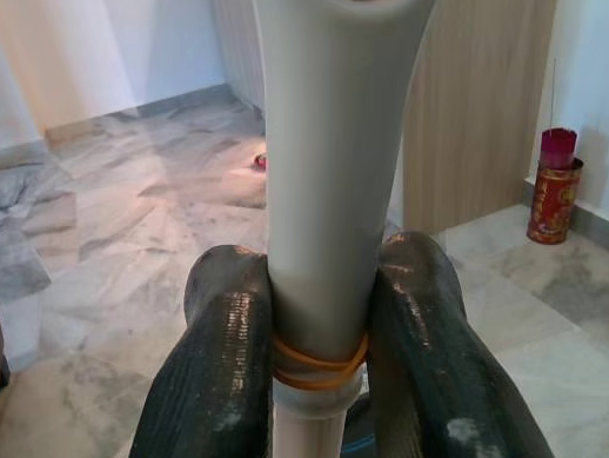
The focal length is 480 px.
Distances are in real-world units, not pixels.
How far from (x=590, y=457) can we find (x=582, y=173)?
0.756m

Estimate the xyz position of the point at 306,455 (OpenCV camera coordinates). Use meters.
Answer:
(0.000, 0.053, 0.111)

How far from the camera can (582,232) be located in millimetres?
1373

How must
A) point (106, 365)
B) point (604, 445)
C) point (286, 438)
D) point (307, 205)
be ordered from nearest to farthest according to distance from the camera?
point (307, 205)
point (286, 438)
point (604, 445)
point (106, 365)

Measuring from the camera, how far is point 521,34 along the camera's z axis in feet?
4.063

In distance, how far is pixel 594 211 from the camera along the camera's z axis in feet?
4.365

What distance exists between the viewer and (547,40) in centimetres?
128.5

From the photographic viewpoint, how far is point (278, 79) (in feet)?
0.212

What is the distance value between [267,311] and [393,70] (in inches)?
1.62

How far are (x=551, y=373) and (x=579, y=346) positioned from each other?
0.106 metres

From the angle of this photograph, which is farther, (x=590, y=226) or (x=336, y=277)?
(x=590, y=226)

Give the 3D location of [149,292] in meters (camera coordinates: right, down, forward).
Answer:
(-0.458, 0.188, 1.395)

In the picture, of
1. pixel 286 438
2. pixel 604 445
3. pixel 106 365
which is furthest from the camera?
pixel 106 365

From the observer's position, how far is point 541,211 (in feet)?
4.382

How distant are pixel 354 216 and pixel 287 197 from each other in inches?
0.42

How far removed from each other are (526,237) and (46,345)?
4.528ft

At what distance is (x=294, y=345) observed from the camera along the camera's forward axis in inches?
3.45

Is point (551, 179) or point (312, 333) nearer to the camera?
point (312, 333)

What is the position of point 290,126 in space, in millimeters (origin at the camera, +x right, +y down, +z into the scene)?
(-2, -14, 67)

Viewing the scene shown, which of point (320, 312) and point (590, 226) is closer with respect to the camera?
point (320, 312)

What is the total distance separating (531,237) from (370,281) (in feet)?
4.784

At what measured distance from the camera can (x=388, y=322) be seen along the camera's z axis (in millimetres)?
77

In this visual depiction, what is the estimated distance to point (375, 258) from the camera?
8.3 cm
